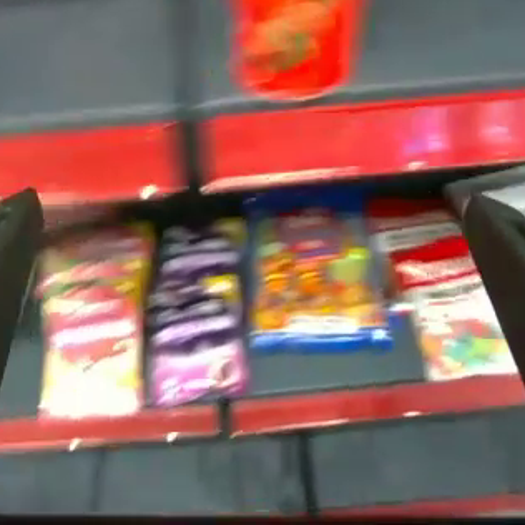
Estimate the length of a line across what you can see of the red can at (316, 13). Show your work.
Physical span ~ 6.1 cm
Endpoints: (238, 13), (361, 13)
Apparent span = 361 - 238 = 123 px
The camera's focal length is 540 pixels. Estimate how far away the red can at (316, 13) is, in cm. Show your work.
Distance = focal length * physical span / apparent span = 540 * 6.1 / 123 = 26.8 cm
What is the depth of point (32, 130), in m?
0.287
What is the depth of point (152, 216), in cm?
77.8
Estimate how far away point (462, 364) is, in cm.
61.6
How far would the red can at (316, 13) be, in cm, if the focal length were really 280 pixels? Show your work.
Distance = focal length * physical span / apparent span = 280 * 6.1 / 123 = 13.9 cm
